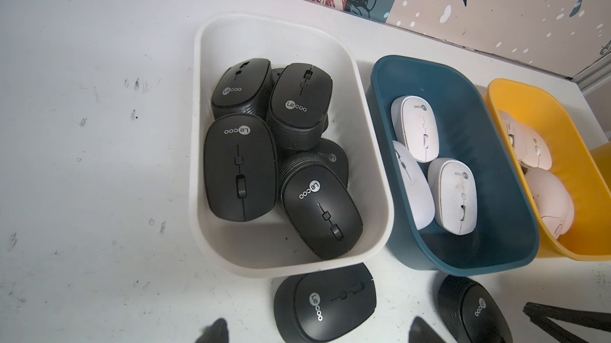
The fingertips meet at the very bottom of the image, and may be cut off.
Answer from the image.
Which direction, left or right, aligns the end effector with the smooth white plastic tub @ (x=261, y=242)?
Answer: left
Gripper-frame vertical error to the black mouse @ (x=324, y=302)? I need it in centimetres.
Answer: down: 7.2
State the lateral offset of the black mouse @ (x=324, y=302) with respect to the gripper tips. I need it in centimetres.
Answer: right: 0.6
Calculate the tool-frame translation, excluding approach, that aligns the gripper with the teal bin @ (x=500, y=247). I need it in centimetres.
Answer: right: 21.1, down: 7.9
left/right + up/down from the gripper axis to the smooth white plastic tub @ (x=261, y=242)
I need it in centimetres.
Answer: left: 5.4, down: 4.9
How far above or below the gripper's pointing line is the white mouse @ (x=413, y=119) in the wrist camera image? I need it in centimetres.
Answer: up: 3.7
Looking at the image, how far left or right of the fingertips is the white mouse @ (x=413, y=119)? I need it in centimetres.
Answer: right: 12.7
